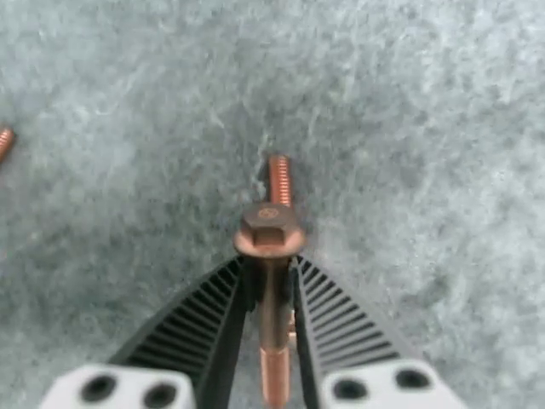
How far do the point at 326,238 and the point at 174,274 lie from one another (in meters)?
0.06

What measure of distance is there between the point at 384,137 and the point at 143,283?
11.6 cm

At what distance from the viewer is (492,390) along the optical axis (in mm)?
151

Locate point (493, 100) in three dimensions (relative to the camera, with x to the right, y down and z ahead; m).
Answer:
(0.092, -0.043, 0.160)

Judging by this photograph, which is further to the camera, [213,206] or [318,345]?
[213,206]

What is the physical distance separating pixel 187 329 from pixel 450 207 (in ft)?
0.38

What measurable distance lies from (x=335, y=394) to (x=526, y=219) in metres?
0.13

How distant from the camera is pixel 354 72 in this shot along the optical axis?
0.534ft

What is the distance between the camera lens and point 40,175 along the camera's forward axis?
161mm

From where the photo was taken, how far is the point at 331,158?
160 mm

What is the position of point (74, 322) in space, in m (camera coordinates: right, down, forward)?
(-0.080, 0.048, 0.156)

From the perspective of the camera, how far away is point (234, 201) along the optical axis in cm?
15.9

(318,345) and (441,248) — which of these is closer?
(318,345)

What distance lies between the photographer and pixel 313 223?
15.8cm

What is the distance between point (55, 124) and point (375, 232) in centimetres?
14.1

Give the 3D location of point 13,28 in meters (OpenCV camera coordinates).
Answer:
(-0.113, -0.076, 0.166)

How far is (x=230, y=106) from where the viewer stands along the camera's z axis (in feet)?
0.53

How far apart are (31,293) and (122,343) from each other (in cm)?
4.3

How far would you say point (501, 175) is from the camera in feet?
0.52

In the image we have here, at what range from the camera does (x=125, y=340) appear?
156 millimetres
